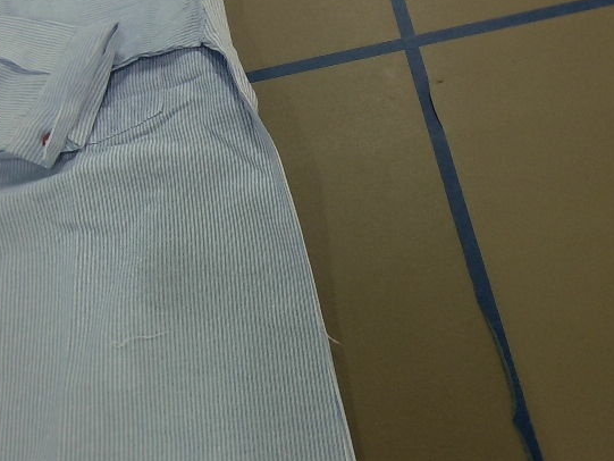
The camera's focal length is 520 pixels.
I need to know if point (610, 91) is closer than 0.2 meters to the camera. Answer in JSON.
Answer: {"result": false}
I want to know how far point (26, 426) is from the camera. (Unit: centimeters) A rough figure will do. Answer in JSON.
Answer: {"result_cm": 30}
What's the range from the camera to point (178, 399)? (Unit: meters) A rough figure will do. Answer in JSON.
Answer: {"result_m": 0.30}
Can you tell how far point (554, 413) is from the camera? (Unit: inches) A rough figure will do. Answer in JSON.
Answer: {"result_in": 11}
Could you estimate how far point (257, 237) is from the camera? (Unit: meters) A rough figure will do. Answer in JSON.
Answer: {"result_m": 0.33}
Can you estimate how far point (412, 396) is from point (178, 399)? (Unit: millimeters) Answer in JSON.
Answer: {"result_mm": 131}
